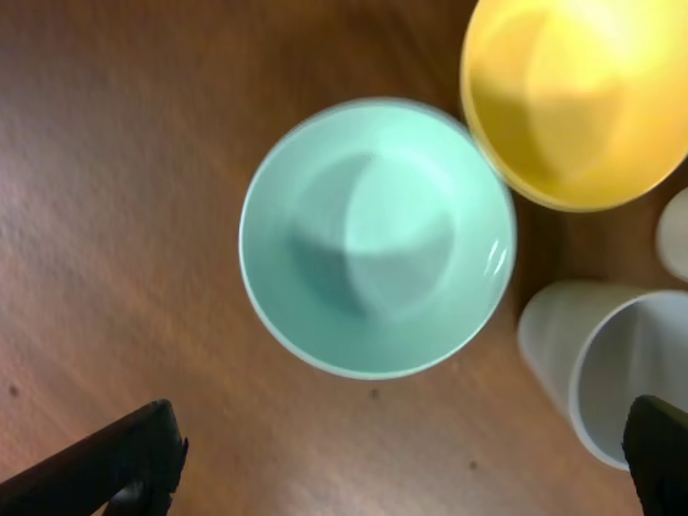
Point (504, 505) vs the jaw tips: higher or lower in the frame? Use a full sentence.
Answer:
In the frame, point (504, 505) appears lower than the jaw tips.
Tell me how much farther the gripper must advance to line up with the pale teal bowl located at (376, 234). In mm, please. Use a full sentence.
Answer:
Moving straight along its axis, the tool tip reaches the level of the pale teal bowl located at (376, 234) after 158 mm.
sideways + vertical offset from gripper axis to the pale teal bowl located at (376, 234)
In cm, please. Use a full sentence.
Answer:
In the tool frame, pointing the fingers straight at the pale teal bowl located at (376, 234) calls for a shift of 1.7 cm to the left and 2.5 cm down.
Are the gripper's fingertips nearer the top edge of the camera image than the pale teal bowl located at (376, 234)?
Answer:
No.
